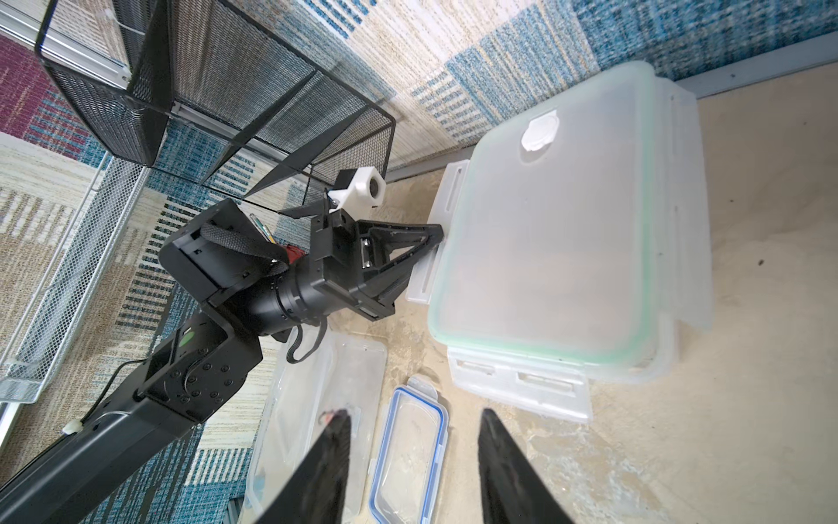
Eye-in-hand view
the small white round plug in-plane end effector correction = 9.7 cm to the right, then 6.8 cm up
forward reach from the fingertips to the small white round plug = 18.9 cm
